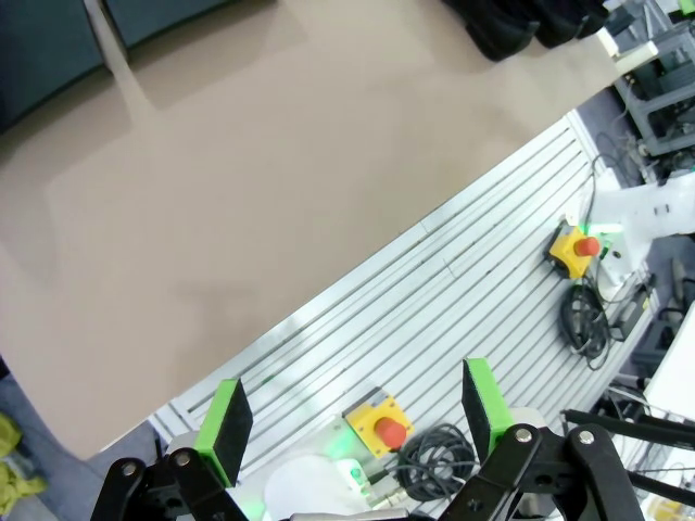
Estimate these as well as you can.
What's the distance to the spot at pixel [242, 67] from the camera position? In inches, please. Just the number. 16.8
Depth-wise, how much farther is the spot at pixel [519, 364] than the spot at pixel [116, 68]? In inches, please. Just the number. 12.6
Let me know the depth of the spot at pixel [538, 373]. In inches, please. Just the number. 28.1
